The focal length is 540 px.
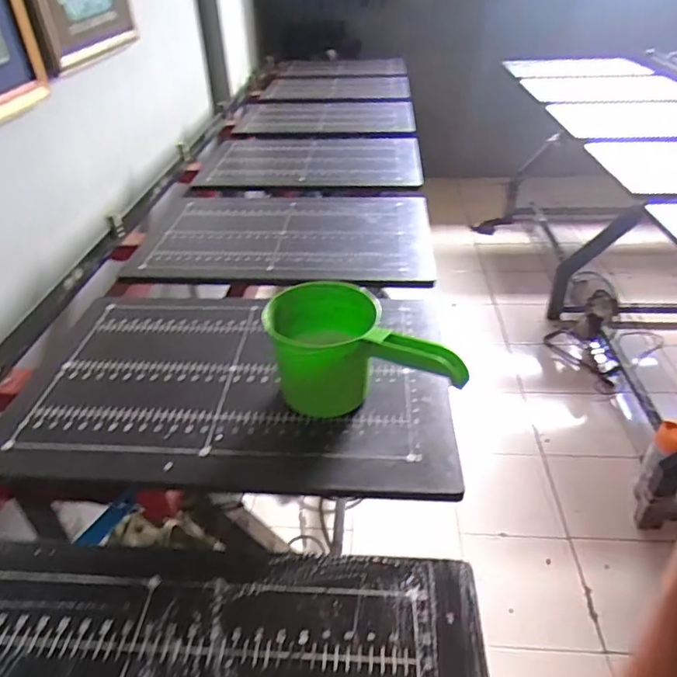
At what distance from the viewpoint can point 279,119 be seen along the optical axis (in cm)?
213.3

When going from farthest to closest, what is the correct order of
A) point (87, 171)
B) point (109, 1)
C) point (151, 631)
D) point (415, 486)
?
point (87, 171) → point (109, 1) → point (415, 486) → point (151, 631)

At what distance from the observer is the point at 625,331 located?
2389 mm

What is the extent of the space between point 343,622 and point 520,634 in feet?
3.561

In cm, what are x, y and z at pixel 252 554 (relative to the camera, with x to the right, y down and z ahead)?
(-13.2, 33.2, 83.4)

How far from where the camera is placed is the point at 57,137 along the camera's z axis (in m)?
1.443

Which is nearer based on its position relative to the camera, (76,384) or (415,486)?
(415,486)

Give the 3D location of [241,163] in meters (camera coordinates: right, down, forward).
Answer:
(-0.298, -0.535, 1.660)

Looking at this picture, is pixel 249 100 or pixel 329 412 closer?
pixel 329 412

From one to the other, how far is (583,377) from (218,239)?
1.681 metres

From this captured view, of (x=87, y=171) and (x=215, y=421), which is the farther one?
(x=87, y=171)

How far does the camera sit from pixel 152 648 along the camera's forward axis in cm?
47.8

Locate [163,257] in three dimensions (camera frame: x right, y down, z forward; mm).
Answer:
(-360, -167, 1117)

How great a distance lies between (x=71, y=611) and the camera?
50.4 centimetres

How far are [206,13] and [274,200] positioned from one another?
1.316 meters

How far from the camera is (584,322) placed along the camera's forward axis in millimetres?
2374

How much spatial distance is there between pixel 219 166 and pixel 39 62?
22.98 inches

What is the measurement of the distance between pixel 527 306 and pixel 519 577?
1508mm

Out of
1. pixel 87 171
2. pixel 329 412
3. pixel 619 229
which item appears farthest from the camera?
pixel 619 229

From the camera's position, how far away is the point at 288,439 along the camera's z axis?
679 mm

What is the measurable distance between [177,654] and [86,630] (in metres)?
0.089

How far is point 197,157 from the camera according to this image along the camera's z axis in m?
1.689

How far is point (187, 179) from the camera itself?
5.187 ft
